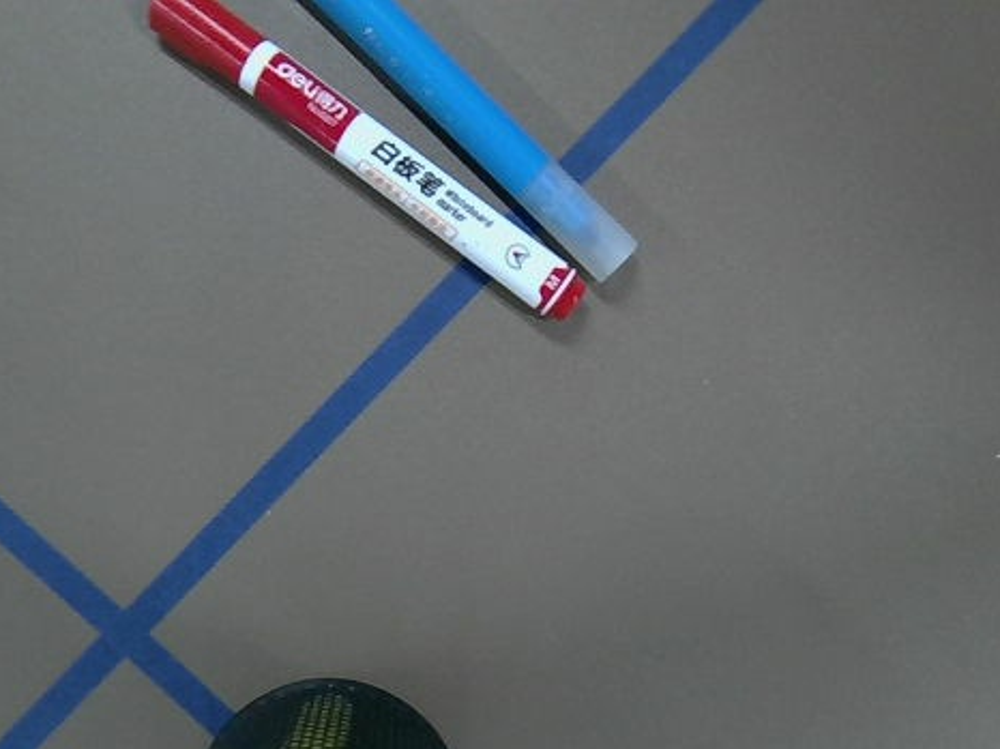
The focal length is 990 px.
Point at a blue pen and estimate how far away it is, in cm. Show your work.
Position in the image: (385, 35)
Opposite edges: (454, 138), (491, 100)
Apparent size = sqrt((491 - 454)^2 + (138 - 100)^2) = 53 px
Physical size: about 1.5 cm
Distance = focal length * physical size / apparent size = 990 * 1.5 / 53 = 28.0 cm
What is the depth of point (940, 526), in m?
0.30
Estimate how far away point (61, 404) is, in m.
0.29
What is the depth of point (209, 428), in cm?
29.4
